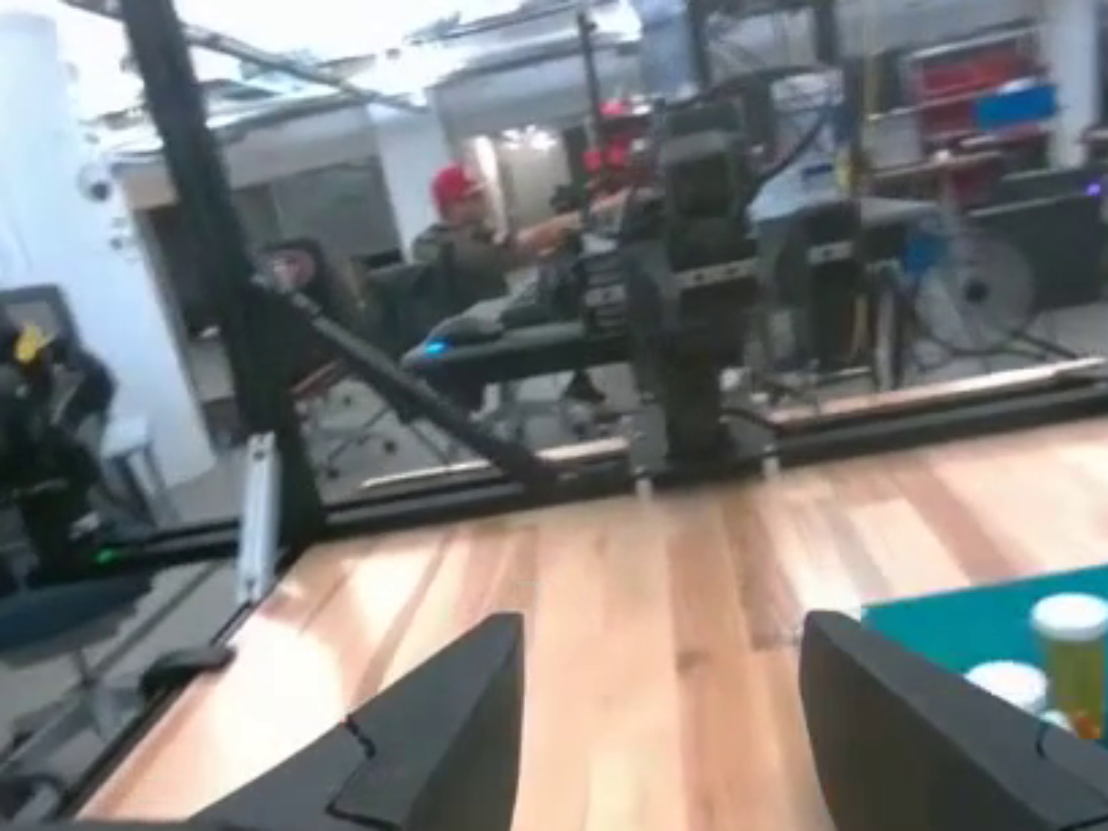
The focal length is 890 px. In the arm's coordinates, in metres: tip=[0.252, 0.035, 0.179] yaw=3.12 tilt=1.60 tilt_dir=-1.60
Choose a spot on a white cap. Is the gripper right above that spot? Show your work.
White cap: pixel (1071, 615)
Going straight down, the gripper lands: below the picture
Gap right in the picture ~ 0.161 m
Gap up in the picture ~ 0.215 m
Picture right, in the arm's axes = (cos(yaw), sin(yaw)) = (cos(3.12), sin(3.12)) = (-1.000, 0.022)
Picture up, in the arm's axes = (-sin(yaw), cos(yaw)) = (-0.022, -1.000)
Move = gap right * picture right + gap up * picture up = 0.161 * (-1.000, 0.022) + 0.215 * (-0.022, -1.000) = (-0.166, -0.211) m
Target = tip + move = (0.252, 0.035) + (-0.166, -0.211) = (0.086, -0.176) m
Length of the move = sqrt((-0.166)**2 + (-0.211)**2) = 0.268 m
Lined up (within 0.02 m)? 0.268 >= 0.02, so no
